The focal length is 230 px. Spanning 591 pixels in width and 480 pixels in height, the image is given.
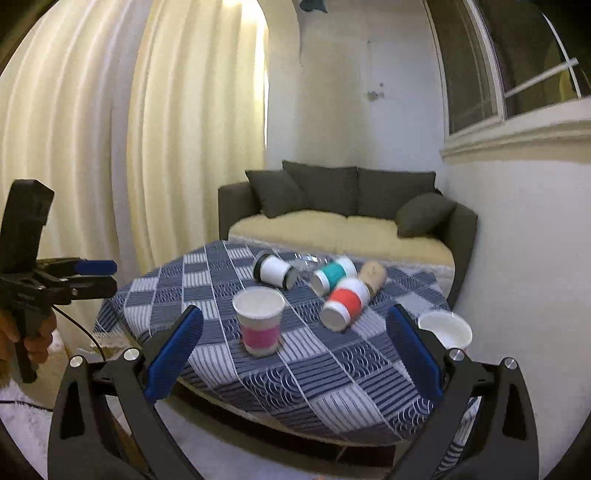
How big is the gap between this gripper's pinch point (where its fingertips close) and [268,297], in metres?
0.210

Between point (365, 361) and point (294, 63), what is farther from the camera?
point (294, 63)

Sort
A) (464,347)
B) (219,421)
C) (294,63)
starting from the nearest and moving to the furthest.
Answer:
(464,347) < (219,421) < (294,63)

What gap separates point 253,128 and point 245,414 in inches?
73.58

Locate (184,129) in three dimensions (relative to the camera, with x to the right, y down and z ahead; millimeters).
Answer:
(-601, -646, 1039)

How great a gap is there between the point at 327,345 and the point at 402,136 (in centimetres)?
152.1

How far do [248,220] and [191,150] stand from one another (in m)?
0.541

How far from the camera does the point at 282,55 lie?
4.603 ft

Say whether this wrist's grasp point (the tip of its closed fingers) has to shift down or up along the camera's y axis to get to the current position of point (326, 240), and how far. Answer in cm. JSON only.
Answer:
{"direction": "up", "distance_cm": 6.1}

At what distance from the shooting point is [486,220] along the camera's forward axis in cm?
68.0

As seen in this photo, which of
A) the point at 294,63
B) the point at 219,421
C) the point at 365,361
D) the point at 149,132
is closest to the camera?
the point at 365,361

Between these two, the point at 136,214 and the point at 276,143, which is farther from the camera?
the point at 276,143

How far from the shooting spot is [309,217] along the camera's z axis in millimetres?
1321

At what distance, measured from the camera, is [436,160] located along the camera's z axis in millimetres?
1281

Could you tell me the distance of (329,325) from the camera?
1.282 feet

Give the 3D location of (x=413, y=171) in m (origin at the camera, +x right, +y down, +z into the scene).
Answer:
(0.845, -0.522, 1.369)

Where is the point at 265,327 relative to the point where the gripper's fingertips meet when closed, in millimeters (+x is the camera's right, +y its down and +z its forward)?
(-38, 76, 167)

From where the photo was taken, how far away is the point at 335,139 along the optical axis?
1.504 metres

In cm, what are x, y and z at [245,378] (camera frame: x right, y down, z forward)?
(-6.7, 18.9, 27.9)

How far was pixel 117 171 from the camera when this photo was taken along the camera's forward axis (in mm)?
678

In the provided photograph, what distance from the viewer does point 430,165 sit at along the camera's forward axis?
4.295 feet

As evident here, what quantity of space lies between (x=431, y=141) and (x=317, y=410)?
1.671 meters

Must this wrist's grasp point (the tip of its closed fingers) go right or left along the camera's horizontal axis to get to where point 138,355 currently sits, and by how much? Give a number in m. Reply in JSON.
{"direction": "left", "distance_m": 0.060}

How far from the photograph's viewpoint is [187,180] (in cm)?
115.7

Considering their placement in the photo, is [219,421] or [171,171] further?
[171,171]

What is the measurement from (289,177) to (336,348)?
1.254 meters

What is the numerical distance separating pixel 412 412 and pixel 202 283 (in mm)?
523
